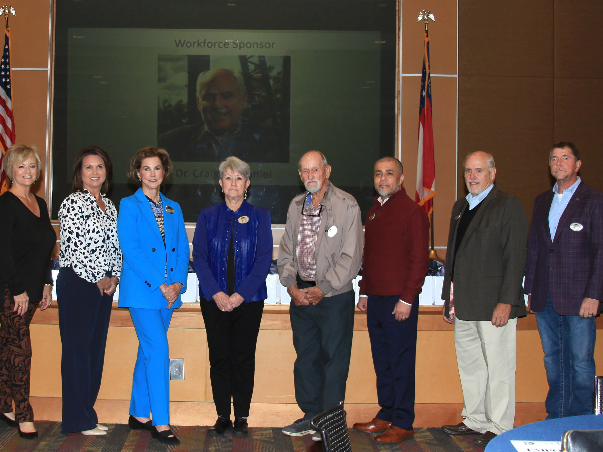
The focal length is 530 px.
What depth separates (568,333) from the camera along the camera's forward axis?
3330 mm

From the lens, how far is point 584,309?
10.6ft

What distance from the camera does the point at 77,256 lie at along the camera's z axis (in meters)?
2.97

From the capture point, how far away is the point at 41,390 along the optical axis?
3411 millimetres

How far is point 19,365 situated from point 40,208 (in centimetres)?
95

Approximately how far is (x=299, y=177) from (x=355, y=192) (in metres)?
0.82

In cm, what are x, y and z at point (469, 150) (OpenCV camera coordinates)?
(199, -90, 657)

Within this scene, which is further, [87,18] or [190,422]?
[87,18]

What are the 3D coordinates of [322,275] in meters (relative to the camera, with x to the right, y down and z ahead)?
(0.13, 0.30, 3.25)

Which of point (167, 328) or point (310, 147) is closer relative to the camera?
point (167, 328)

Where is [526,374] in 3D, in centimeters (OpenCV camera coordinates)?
(149, 99, 370)

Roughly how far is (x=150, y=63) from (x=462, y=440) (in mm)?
5241

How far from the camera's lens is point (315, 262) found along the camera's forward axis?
10.7 ft

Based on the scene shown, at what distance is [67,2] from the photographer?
611 cm

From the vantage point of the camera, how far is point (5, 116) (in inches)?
223

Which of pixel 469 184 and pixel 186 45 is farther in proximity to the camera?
pixel 186 45

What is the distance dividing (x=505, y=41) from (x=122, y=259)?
5.48 metres

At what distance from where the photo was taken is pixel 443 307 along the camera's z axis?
142 inches

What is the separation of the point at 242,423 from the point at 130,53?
481 centimetres

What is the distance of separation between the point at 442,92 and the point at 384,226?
375cm

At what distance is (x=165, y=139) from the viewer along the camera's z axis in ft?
20.8
